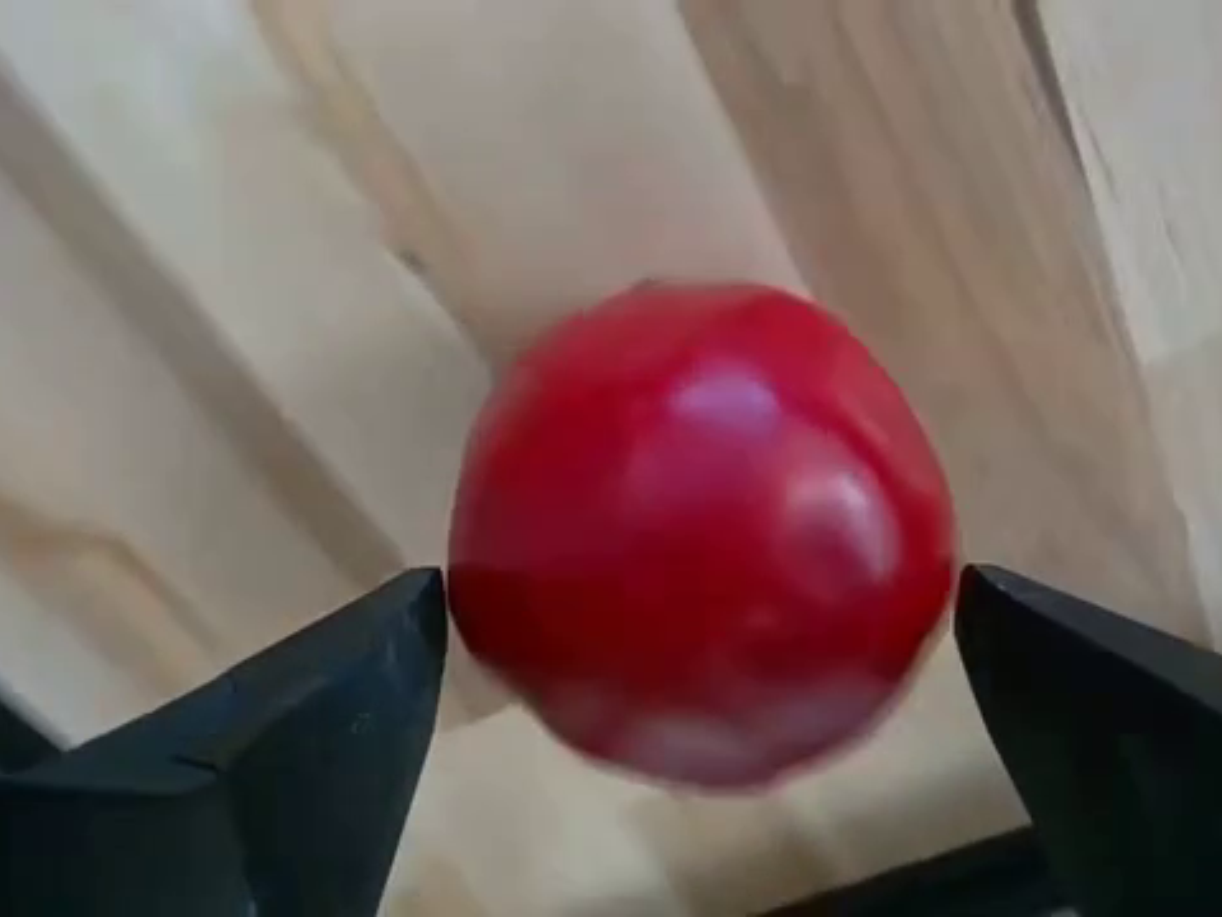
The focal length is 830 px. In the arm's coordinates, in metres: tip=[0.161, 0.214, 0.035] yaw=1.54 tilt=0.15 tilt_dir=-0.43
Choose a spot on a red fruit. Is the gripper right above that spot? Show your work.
Red fruit: pixel (701, 536)
Where the gripper would land: (719, 601)
Offset right in the picture ≈ -0.003 m
Offset up in the picture ≈ 0.018 m
Picture right, in the arm's axes = (cos(yaw), sin(yaw)) = (cos(1.54), sin(1.54)) = (0.031, 1.000)
Picture up, in the arm's axes = (-sin(yaw), cos(yaw)) = (-1.000, 0.031)
Move = offset right * picture right + offset up * picture up = -0.003 * (0.031, 1.000) + 0.018 * (-1.000, 0.031) = (-0.018, -0.002) m
Goal = tip + move = (0.161, 0.214) + (-0.018, -0.002) = (0.143, 0.212) m
Distance to move = sqrt((-0.018)^2 + (-0.002)^2) = 0.018 m
Lined up (within 0.02 m)? 0.018 < 0.02, so yes
